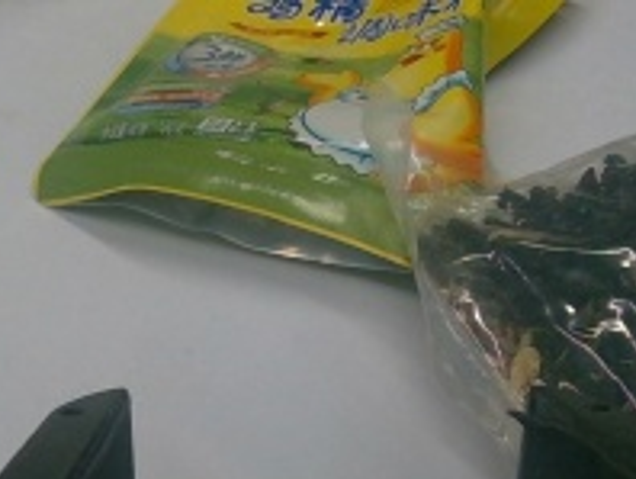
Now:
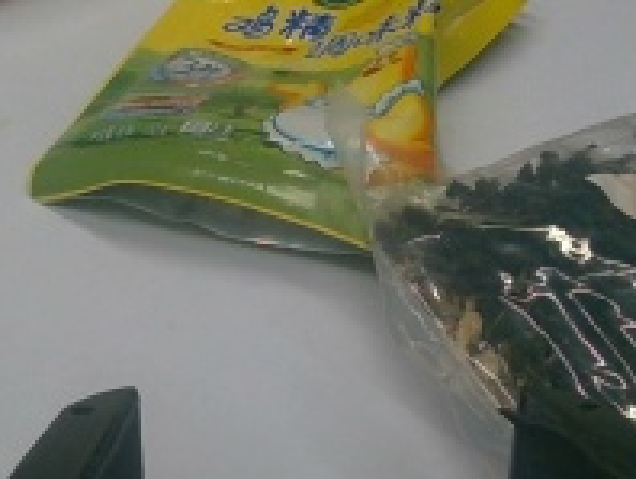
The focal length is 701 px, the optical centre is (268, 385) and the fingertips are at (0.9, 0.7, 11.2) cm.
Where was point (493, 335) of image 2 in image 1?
[553, 376]
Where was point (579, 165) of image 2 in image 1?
out of view
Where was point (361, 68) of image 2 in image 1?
[400, 56]
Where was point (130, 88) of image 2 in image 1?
[145, 78]
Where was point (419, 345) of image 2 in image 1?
[464, 379]
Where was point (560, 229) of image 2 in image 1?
[634, 253]
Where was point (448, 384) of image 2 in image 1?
[497, 425]
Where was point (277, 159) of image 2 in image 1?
[306, 162]
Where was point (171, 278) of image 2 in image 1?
[188, 294]
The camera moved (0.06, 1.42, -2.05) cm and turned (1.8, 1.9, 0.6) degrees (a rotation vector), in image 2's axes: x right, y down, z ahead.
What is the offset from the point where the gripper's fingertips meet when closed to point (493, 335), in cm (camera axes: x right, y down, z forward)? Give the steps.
Same point in image 1: (553, 376)
Lens distortion: small
Corrected for the turn = (553, 376) rotated by (-1.8, -1.9, -0.6) degrees = (526, 395)
Disparity in y = 395 - 335 = 60 px
Pixels from centre = 395 - 385 = 10 px
Depth = (focal length * move down - pixels from centre * move ahead) / disparity = (701 * 1.42 - 10 * (-2.05)) / 60 = (995.42 - (-20.5)) / 60 = 1015.92 / 60 = 16.9 cm
Right of the camera = (x - centre x) * depth / focal length = (493 - 268) * 16.9 / 701 = 5.4 cm
Down from the camera = (y - centre y) * depth / focal length = (335 - 385) * 16.9 / 701 = -1.2 cm
From the fingertips = (right, down, depth) - fingertips = (5.4, -1.2, 16.9) - (0.9, 0.7, 11.2) = (4.5, -1.9, 5.7) cm
If I closed now, would that point be between the fingertips? no
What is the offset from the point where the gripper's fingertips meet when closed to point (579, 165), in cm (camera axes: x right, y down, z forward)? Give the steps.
Same point in image 1: out of view, so can't triangulate
Depth by eye ≈ 19.9 cm
Right of the camera = (x - centre x) * depth / focal length = (579 - 268) * 19.9 / 701 = 8.8 cm
Down from the camera = (y - centre y) * depth / focal length = (165 - 385) * 19.9 / 701 = -6.2 cm
From the fingertips = (right, down, depth) - fingertips = (8.8, -6.2, 19.9) - (0.9, 0.7, 11.2) = (7.9, -6.9, 8.7) cm
If I closed now, would that point be between the fingertips? no
